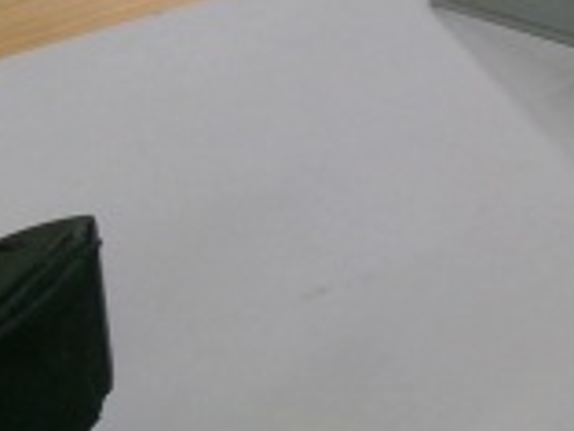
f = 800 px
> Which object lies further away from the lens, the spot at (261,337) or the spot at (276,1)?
The spot at (276,1)
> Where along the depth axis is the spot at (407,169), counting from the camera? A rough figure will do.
About 12 in
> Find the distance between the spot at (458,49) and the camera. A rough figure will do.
About 14 in
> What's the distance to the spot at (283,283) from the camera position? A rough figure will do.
About 11 in
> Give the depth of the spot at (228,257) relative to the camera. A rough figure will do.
About 11 in
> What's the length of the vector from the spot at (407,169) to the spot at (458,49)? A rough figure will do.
About 3 in
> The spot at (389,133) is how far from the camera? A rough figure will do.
About 13 in
